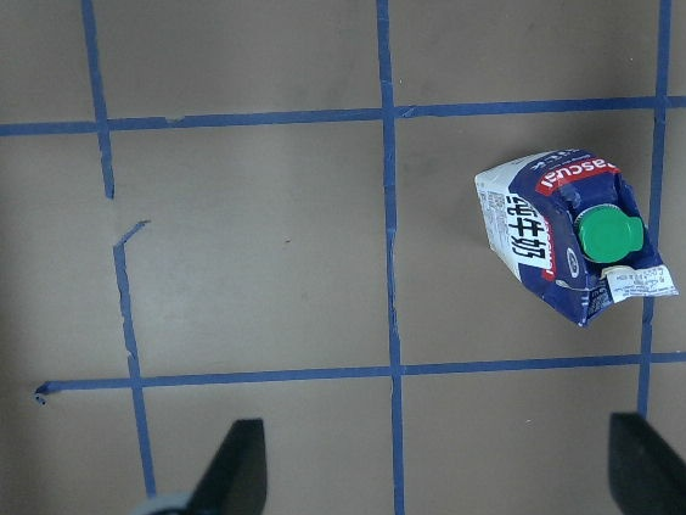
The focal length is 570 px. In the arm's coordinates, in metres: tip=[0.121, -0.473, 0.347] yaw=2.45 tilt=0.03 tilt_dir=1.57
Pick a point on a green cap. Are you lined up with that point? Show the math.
Green cap: pixel (609, 233)
Spot straight below the gripper: (398, 235)
Error right in the image: about 0.113 m
Error up in the image: about 0.030 m
Image right, in the arm's axes = (cos(yaw), sin(yaw)) = (cos(2.45), sin(2.45)) = (-0.770, 0.638)
Image up, in the arm's axes = (-sin(yaw), cos(yaw)) = (-0.638, -0.770)
Move = error right * image right + error up * image up = 0.113 * (-0.770, 0.638) + 0.030 * (-0.638, -0.770) = (-0.106, 0.049) m
Target = tip + move = (0.121, -0.473) + (-0.106, 0.049) = (0.015, -0.424) m
Length of the move = sqrt((-0.106)^2 + 0.049^2) = 0.117 m
Lined up (within 0.02 m)? 0.117 >= 0.02, so no
